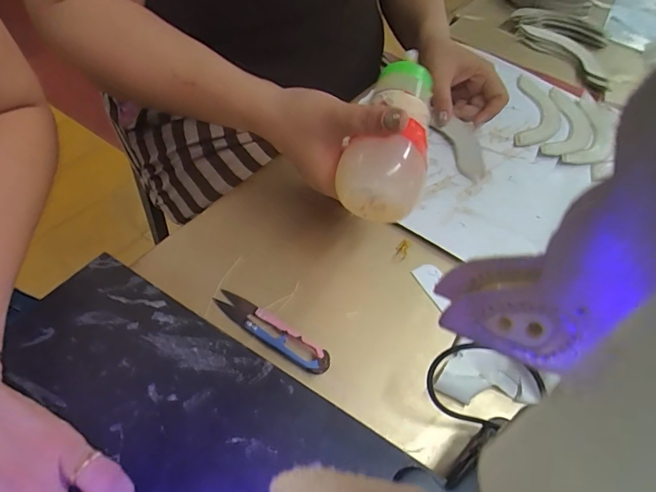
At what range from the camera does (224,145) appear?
499 millimetres

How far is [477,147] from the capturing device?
47.8cm

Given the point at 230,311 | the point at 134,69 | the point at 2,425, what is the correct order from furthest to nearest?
the point at 134,69 → the point at 230,311 → the point at 2,425

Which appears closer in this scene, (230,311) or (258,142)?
(230,311)

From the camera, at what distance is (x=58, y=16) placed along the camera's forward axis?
0.348 m

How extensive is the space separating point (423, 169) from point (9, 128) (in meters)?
0.291

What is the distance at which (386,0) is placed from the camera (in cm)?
67.0

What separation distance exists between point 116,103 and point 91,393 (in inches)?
16.43

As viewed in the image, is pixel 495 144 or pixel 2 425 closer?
pixel 2 425

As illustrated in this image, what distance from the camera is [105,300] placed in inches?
10.83

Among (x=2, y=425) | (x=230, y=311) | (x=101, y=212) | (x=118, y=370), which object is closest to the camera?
(x=2, y=425)

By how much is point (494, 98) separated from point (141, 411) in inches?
17.75

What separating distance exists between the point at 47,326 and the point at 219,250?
0.133m

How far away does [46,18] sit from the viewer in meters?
0.359

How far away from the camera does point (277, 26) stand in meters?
0.444

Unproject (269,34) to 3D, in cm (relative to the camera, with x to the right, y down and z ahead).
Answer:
(-6.6, -23.9, 45.7)

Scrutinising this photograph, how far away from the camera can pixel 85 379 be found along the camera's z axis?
0.242m

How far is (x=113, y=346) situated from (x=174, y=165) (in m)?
0.298

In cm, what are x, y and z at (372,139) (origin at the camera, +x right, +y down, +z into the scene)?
(3.2, -7.7, 29.0)

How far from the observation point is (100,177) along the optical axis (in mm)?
1379

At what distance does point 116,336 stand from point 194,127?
31.3cm

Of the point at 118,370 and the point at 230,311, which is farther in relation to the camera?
the point at 230,311

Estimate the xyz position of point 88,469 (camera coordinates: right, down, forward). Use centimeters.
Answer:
(-10.7, 10.1, 18.1)
